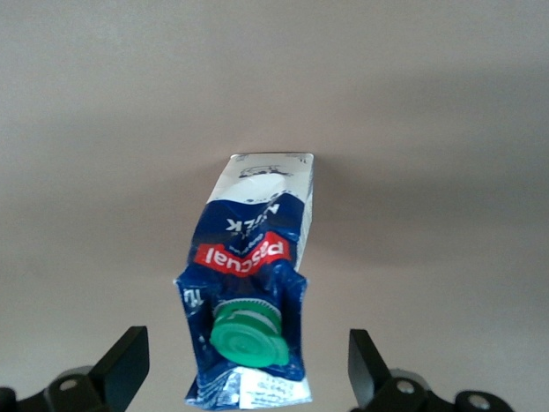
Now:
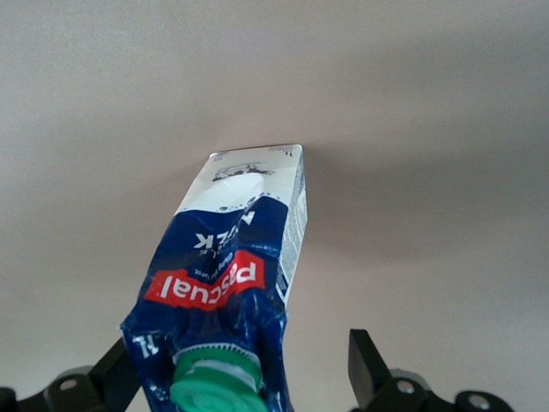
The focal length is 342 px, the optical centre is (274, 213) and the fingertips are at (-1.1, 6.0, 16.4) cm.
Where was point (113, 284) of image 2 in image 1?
[128, 267]
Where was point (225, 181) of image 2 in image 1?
[250, 178]
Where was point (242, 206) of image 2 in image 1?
[266, 199]
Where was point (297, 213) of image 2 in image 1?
[307, 211]
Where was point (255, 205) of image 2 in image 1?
[278, 199]
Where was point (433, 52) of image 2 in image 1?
[433, 86]
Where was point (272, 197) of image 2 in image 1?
[292, 194]
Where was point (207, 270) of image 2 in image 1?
[238, 247]
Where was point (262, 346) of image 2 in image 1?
[285, 304]
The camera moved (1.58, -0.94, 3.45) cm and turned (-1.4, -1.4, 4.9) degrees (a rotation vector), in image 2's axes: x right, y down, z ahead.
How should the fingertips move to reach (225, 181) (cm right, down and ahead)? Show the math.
In image 1: (250, 178)
Lens distortion: small
Without the rotation = (250, 178) rotated by (1.4, 1.4, -4.9) degrees = (255, 171)
Disparity in x = 255 - 225 = 30 px
Pixels from centre = 255 - 274 = -19 px
Depth = (focal length * move right - pixels from centre * move ahead) / disparity = (342 * 1.58 - (-19) * 3.45) / 30 = (540.36 - (-65.55)) / 30 = 605.91 / 30 = 20.2 cm
Right of the camera = (x - centre x) * depth / focal length = (225 - 274) * 20.2 / 342 = -2.9 cm
Down from the camera = (y - centre y) * depth / focal length = (181 - 213) * 20.2 / 342 = -1.9 cm
From the fingertips = (right, down, depth) - fingertips = (-2.9, -1.9, 20.2) - (-1.1, 6.0, 16.4) = (-1.8, -7.9, 3.8) cm
Between the fingers? no
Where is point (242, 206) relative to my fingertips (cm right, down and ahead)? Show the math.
In image 1: (266, 199)
Lens distortion: small
Without the rotation = (266, 199) rotated by (1.4, 1.4, -4.9) degrees = (273, 191)
Disparity in x = 273 - 242 = 31 px
Pixels from centre = 273 - 274 = -1 px
Depth = (focal length * move right - pixels from centre * move ahead) / disparity = (342 * 1.58 - (-1) * 3.45) / 31 = (540.36 - (-3.45)) / 31 = 543.81 / 31 = 17.5 cm
Right of the camera = (x - centre x) * depth / focal length = (242 - 274) * 17.5 / 342 = -1.6 cm
Down from the camera = (y - centre y) * depth / focal length = (206 - 213) * 17.5 / 342 = -0.4 cm
From the fingertips = (right, down, depth) - fingertips = (-1.6, -0.4, 17.5) - (-1.1, 6.0, 16.4) = (-0.5, -6.4, 1.1) cm
Between the fingers? no
